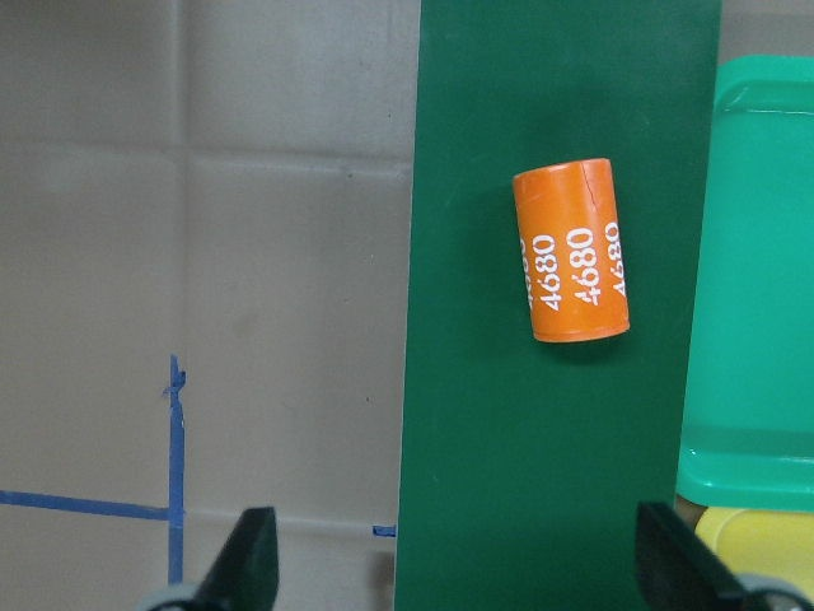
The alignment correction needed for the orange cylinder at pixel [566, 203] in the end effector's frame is 0.060 m to the right and 0.095 m up.
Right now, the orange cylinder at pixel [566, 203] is 0.164 m from the gripper tips.
